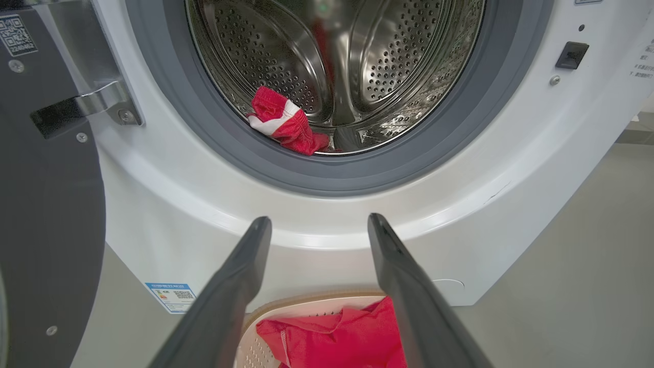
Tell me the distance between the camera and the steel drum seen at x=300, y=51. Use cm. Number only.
51.1
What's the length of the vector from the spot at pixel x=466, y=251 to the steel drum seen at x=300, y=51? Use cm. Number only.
47.2
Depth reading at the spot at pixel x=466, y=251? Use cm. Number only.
35.7
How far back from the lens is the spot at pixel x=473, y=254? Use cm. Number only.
36.3
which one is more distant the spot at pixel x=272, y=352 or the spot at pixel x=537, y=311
spot at pixel x=537, y=311
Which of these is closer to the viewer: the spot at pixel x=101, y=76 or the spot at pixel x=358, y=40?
spot at pixel x=101, y=76
